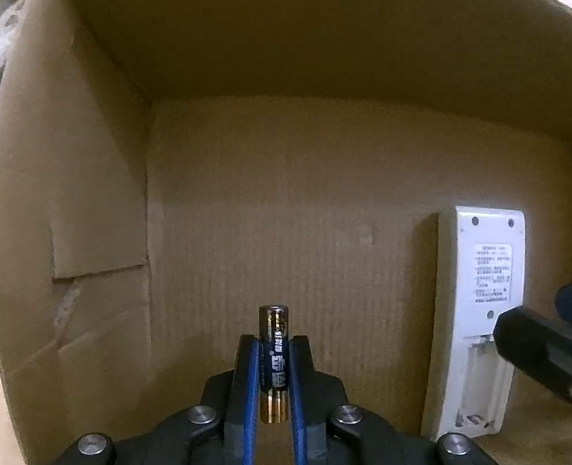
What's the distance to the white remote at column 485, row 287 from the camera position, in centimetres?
Approximately 14.4 cm.

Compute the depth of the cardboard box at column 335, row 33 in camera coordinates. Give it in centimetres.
10.2 cm from the camera.

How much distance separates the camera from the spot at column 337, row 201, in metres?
0.161 m from the camera.

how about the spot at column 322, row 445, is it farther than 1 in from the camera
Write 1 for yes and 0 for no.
1

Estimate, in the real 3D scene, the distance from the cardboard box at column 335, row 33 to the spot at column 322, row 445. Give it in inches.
Around 4.6 in, point to point.

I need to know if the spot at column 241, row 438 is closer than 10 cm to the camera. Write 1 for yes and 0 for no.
1

